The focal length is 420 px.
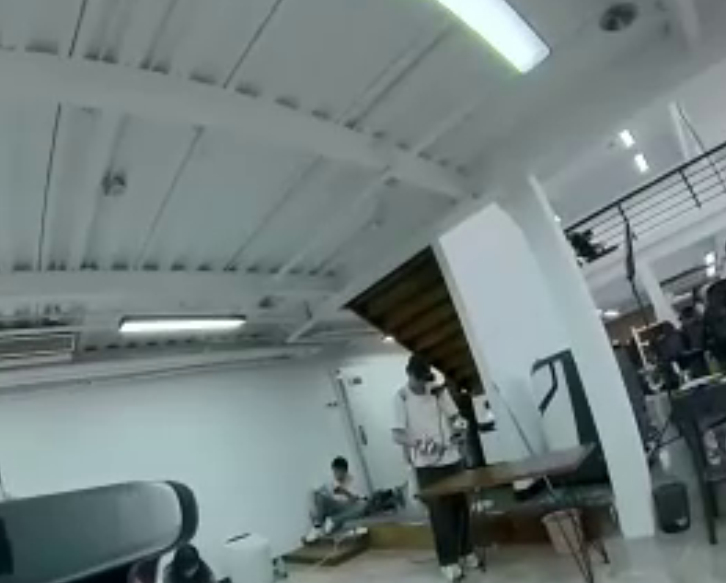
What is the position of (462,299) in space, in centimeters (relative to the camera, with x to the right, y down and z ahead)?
(85.3, 5.7, 364.0)

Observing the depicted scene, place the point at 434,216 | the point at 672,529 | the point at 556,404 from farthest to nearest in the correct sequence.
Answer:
1. the point at 434,216
2. the point at 556,404
3. the point at 672,529

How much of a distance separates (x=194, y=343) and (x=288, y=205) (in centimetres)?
237.2

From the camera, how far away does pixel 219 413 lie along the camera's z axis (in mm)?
4434

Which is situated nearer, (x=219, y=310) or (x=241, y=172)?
(x=241, y=172)

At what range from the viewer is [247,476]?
4280 millimetres

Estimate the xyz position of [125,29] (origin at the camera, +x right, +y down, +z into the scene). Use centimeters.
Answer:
(-92.3, -115.4, 151.2)

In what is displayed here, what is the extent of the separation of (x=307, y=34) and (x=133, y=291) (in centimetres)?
222.8

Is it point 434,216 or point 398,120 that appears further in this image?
point 434,216

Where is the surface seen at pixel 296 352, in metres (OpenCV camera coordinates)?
(-0.830, 0.752, 5.183)

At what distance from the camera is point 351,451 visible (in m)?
5.162

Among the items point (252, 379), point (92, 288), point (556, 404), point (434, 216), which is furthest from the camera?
point (252, 379)

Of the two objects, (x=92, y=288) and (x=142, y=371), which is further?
(x=142, y=371)

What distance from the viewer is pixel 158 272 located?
320.4cm

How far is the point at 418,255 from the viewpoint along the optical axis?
4405mm

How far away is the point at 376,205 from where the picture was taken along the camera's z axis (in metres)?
3.592

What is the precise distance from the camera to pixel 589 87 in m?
2.817

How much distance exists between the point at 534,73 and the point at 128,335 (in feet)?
14.102

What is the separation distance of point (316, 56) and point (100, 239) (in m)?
1.831

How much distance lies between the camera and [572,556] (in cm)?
231.7

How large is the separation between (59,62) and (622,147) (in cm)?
830.4

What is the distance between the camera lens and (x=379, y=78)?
2.354 m

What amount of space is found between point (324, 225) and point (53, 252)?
200.6cm
